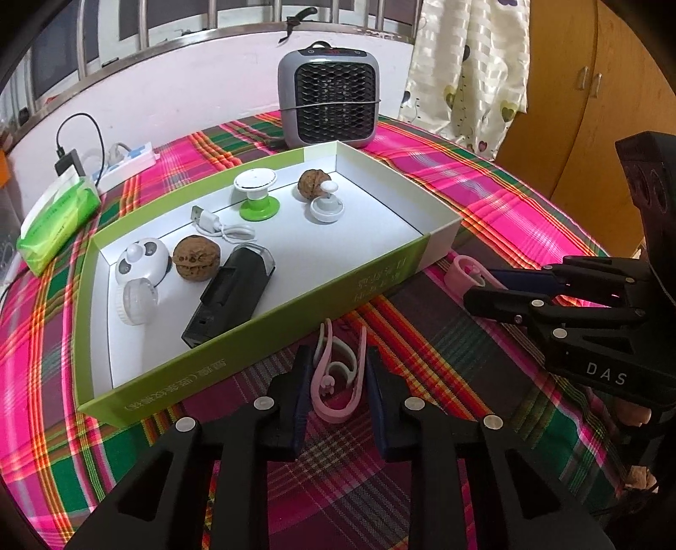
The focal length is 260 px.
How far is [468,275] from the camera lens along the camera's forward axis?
0.502 ft

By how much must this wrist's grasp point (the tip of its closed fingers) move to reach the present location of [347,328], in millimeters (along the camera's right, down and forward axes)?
(5, -13, 9)

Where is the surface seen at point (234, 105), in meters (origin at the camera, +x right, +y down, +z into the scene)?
(-0.214, -0.378, 0.413)

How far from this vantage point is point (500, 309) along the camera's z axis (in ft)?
0.393

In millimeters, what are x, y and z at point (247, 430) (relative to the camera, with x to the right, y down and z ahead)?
(-26, 41, 64)

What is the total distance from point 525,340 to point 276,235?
189 mm

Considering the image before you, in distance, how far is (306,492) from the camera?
86mm

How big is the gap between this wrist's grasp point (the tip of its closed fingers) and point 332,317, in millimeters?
20

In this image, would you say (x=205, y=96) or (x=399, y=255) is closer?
(x=399, y=255)

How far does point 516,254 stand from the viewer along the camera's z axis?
18.8 cm

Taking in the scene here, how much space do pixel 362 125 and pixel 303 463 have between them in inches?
12.45

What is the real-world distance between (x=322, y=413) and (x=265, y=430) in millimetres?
43

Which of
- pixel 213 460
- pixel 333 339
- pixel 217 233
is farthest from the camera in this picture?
pixel 217 233

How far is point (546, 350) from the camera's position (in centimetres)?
8.3

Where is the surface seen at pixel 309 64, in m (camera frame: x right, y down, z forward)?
(-0.029, -0.228, 0.193)

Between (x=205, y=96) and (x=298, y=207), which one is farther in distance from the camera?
(x=205, y=96)

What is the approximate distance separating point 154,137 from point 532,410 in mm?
652

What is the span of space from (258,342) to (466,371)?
0.356 feet

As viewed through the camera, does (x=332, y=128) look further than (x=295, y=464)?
Yes

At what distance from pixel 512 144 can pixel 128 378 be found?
1127mm

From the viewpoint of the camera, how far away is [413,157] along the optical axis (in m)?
0.292

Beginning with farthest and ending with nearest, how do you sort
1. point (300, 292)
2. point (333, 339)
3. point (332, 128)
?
1. point (332, 128)
2. point (300, 292)
3. point (333, 339)

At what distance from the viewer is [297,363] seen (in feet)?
0.338

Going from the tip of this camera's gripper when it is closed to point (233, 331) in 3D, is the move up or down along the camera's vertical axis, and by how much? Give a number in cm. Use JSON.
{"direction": "up", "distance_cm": 1.8}

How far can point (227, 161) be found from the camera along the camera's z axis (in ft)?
0.901

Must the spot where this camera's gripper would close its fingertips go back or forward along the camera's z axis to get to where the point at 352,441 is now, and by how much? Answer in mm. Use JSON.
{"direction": "back", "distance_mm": 28}

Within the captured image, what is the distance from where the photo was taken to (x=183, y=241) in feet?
0.458
